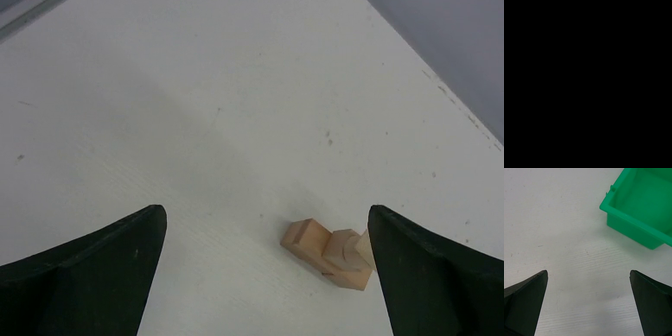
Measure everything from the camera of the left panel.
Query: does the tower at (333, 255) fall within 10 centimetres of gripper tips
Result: No
